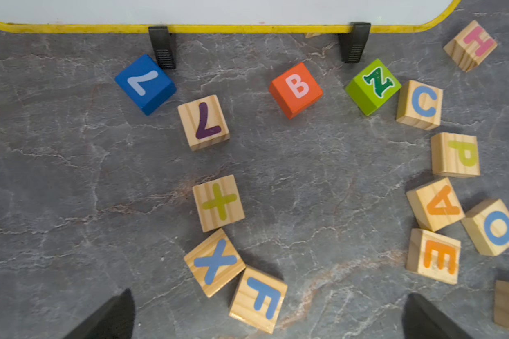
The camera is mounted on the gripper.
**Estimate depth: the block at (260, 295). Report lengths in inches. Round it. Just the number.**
7

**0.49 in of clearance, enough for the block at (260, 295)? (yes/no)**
No.

